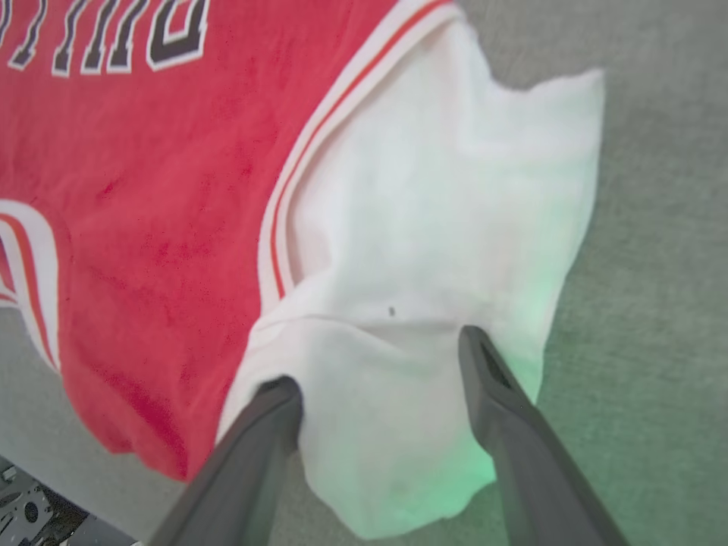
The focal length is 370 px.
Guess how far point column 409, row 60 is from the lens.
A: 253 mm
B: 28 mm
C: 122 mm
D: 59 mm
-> C: 122 mm
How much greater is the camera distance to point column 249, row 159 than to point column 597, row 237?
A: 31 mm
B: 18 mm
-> A: 31 mm
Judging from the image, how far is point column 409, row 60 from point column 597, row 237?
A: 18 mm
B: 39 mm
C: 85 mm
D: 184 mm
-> C: 85 mm
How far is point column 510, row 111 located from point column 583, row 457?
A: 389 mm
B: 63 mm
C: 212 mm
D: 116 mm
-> D: 116 mm
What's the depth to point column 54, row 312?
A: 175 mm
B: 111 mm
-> A: 175 mm
